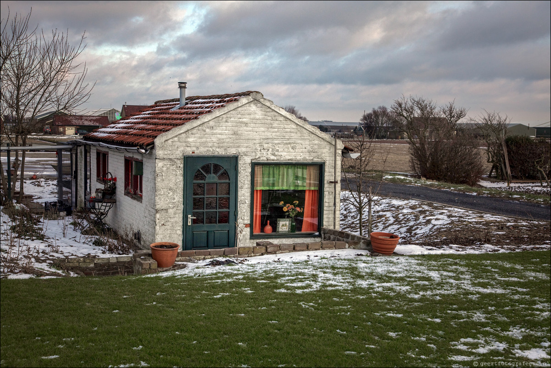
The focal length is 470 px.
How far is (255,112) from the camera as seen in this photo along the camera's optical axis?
12.1 m

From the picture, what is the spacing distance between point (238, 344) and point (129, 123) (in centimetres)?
1154

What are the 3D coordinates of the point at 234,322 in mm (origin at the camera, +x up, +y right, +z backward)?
(-1916, -575, -6539)

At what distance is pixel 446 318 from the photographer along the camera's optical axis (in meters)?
7.23

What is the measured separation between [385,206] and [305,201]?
7.34 meters

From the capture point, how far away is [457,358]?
19.2 feet

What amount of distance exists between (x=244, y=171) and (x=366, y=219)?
8.12 metres

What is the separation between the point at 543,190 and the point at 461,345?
2238 centimetres

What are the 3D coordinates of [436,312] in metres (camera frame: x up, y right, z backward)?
(-2.03, 2.55, -7.47)

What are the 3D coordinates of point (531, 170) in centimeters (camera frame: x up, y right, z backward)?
(90, 1642, -3030)

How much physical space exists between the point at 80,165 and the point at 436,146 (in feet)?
67.7

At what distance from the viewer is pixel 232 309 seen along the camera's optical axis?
23.3 feet

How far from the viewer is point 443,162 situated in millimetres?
29109

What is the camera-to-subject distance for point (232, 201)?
11977 millimetres

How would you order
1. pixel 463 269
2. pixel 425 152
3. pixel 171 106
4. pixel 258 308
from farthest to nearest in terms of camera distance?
pixel 425 152 > pixel 171 106 > pixel 463 269 > pixel 258 308

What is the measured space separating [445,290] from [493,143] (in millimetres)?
25799

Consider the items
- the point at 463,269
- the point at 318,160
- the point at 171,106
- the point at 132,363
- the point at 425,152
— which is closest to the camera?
the point at 132,363

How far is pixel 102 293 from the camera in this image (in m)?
7.59

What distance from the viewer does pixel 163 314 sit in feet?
22.1

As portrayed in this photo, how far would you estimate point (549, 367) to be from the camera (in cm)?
591

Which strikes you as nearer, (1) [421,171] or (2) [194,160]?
(2) [194,160]

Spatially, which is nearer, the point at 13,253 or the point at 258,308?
the point at 258,308

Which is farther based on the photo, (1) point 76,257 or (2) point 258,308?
(1) point 76,257
